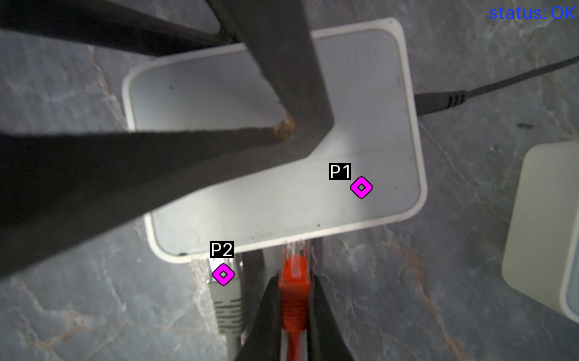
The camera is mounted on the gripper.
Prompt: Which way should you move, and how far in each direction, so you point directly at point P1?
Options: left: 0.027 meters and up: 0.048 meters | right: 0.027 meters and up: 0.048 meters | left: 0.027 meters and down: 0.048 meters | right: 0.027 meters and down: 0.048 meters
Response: right: 0.027 meters and up: 0.048 meters

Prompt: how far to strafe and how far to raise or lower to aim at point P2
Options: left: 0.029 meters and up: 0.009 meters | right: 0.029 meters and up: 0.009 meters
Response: left: 0.029 meters and up: 0.009 meters

